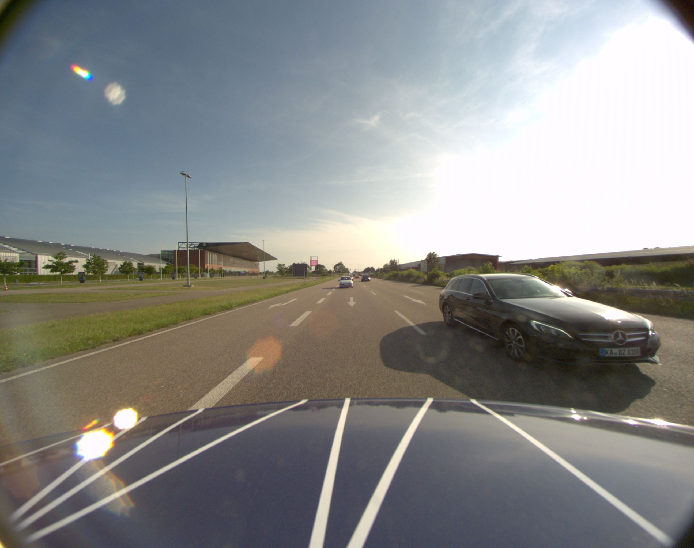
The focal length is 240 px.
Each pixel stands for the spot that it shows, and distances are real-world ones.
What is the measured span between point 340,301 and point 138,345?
1017 centimetres

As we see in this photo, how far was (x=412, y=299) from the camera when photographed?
15069 mm

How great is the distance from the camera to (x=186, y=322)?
355 inches

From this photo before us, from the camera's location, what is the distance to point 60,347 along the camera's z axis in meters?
6.19

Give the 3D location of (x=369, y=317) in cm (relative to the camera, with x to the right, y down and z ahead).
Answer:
(81, 157, 936)

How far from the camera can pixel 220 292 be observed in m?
36.3

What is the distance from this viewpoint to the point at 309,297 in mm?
18202

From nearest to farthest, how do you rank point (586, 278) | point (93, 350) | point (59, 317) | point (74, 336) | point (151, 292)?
point (93, 350) → point (74, 336) → point (586, 278) → point (59, 317) → point (151, 292)

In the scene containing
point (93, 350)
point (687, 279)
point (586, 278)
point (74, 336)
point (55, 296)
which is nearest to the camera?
point (93, 350)

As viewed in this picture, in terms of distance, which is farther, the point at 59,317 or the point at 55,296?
the point at 55,296

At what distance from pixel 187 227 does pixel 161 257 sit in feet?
143

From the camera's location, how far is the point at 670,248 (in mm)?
55066

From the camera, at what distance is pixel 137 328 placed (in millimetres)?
8654

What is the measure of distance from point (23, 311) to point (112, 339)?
20.0 metres

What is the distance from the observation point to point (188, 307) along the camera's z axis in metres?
14.5

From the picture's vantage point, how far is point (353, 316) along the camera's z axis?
31.3 ft

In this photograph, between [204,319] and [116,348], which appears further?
[204,319]

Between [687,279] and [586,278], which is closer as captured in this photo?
[586,278]

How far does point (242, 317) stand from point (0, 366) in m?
6.02

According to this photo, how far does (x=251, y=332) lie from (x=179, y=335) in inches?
85.9

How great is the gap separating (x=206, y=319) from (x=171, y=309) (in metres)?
4.66

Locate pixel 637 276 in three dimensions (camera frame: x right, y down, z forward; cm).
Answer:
(3264, 1, 2752)

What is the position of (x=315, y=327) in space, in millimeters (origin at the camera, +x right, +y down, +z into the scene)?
(-1046, 1632, 7761)
